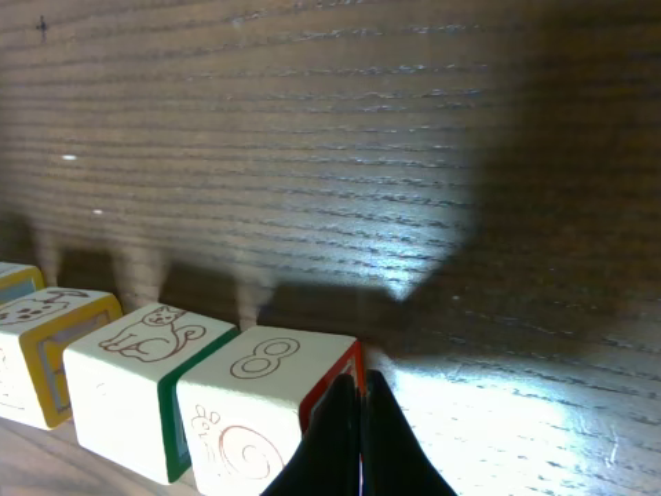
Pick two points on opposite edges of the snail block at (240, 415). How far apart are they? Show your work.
Real span ≈ 4.1 cm
Endpoints: (193, 462), (322, 334)
Span in pixels = sqrt((322 - 193)^2 + (462 - 334)^2) = 182 px
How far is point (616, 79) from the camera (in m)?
0.074
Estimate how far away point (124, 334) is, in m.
0.113
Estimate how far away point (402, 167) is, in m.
0.092
